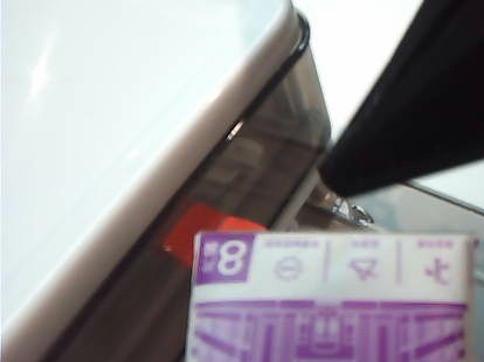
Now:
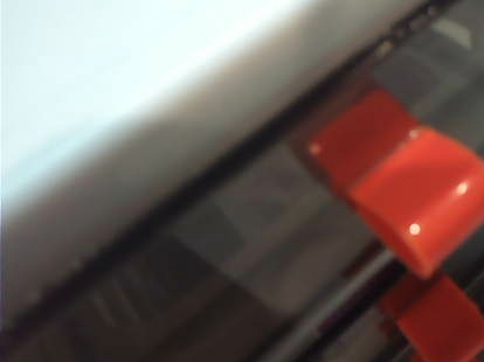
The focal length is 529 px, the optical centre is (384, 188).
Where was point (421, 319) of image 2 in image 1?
hidden
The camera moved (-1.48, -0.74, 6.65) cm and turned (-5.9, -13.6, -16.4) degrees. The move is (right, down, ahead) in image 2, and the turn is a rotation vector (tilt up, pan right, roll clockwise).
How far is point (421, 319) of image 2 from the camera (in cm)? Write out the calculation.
Match in image 1: hidden, so can't triangulate
Estimated depth ≈ 11.2 cm
